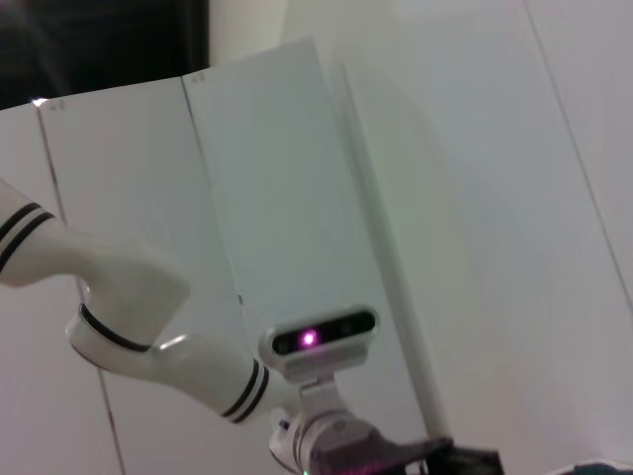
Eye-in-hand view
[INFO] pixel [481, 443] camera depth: 1.20 m
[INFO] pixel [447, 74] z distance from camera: 0.95 m
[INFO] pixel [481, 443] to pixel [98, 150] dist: 0.98 m
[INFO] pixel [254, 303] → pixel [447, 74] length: 0.60 m
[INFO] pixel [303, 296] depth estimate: 1.26 m
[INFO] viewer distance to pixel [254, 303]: 1.25 m
